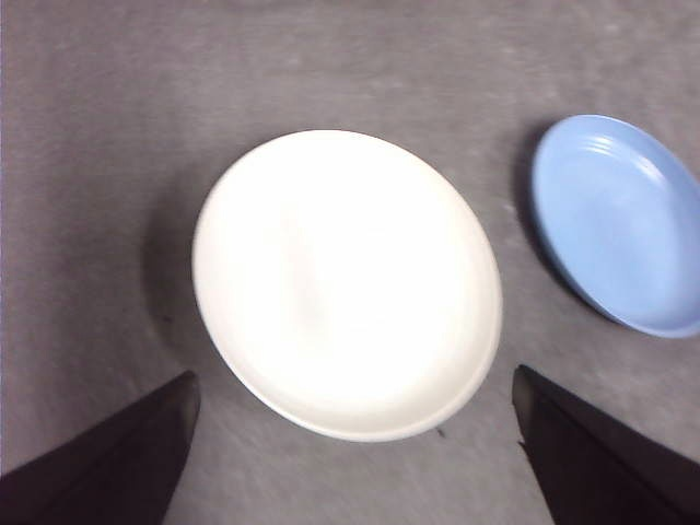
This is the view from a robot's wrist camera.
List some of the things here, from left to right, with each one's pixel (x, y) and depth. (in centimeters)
- white plate: [343, 281], 33.7 cm
- blue plate: [617, 213], 44.7 cm

